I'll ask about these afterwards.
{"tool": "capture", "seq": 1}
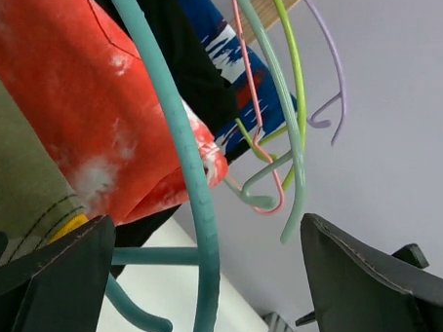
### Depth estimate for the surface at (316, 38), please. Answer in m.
Approximately 0.626 m

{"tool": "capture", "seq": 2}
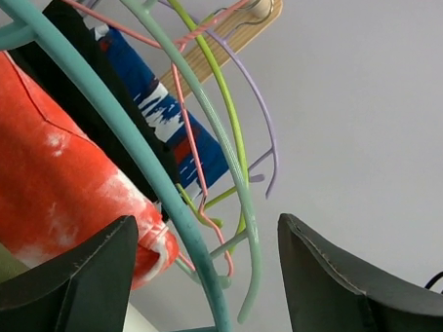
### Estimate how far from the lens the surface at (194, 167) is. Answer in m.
Approximately 0.554 m

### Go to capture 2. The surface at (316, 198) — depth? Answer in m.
Approximately 0.681 m

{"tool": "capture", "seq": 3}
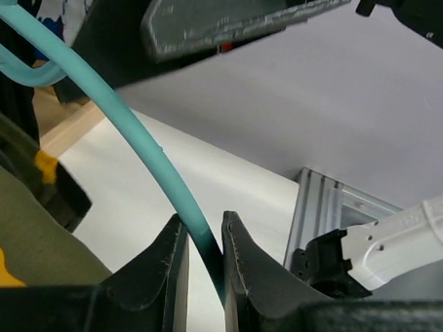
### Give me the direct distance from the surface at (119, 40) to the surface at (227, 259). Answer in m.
Approximately 0.153 m

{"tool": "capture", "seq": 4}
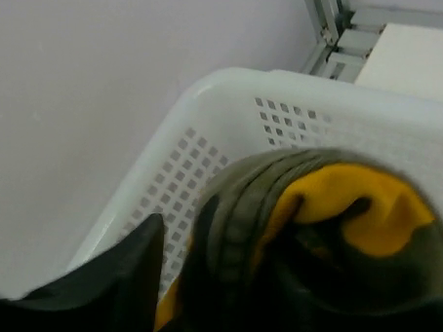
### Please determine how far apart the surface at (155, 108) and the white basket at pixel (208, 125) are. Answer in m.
Approximately 0.042 m

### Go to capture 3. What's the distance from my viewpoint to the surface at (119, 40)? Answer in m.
Approximately 0.209 m

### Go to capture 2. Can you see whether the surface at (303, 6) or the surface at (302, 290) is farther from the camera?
The surface at (303, 6)

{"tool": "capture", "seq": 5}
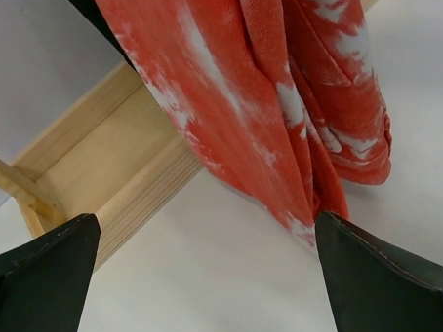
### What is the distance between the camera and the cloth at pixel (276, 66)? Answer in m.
Approximately 0.170 m

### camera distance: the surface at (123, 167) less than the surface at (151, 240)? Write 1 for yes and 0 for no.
0

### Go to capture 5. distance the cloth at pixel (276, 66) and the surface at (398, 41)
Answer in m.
Approximately 0.355 m

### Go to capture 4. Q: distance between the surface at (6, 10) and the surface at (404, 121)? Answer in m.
Approximately 0.212 m

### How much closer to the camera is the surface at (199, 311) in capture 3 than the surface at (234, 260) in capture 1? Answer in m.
0.367 m

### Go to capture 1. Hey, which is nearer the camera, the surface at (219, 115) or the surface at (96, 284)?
The surface at (96, 284)

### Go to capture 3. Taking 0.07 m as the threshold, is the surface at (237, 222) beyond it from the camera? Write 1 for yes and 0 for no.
1

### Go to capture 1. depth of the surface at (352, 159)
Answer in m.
Approximately 0.675 m

